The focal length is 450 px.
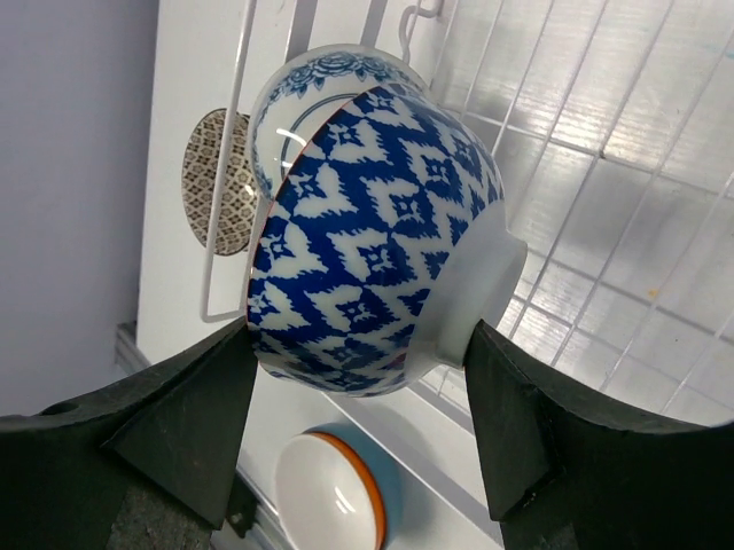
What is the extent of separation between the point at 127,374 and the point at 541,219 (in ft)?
2.366

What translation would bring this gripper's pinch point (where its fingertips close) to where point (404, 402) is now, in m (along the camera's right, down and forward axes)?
(0.029, 0.089, 0.222)

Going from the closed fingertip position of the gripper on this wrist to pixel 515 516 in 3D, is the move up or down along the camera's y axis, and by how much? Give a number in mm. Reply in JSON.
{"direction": "down", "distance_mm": 33}

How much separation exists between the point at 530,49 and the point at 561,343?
0.594ft

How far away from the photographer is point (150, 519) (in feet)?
0.264

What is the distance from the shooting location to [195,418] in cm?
9.9

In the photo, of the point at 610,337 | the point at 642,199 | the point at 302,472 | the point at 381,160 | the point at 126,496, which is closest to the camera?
the point at 126,496

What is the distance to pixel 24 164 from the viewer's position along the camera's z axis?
1.808 feet

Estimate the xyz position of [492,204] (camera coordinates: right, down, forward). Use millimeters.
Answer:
(36, -21, 138)

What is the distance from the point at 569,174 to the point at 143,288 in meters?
0.617

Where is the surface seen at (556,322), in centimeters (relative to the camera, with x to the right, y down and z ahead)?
(11.4, 3.1, 28.3)

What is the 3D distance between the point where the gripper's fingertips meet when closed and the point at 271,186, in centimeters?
12.3

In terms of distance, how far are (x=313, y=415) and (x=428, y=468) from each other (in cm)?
23.5

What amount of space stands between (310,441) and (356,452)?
0.046 m

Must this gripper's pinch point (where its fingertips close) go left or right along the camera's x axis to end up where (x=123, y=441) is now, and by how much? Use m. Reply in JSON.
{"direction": "left", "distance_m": 0.035}

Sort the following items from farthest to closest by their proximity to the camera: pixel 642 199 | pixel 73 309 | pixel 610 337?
pixel 73 309
pixel 610 337
pixel 642 199

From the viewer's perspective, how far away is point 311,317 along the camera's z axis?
0.122 meters

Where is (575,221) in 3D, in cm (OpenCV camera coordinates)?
(11.9, -3.0, 26.8)

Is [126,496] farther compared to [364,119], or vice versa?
[364,119]

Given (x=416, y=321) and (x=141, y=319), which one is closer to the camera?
(x=416, y=321)

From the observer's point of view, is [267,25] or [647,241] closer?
[647,241]

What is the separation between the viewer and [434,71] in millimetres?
314

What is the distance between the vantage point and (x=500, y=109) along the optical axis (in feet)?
0.943

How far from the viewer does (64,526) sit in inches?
2.46

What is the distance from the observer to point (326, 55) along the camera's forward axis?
0.766 ft

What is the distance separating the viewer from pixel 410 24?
32.0 centimetres

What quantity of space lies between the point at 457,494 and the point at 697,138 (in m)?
0.217
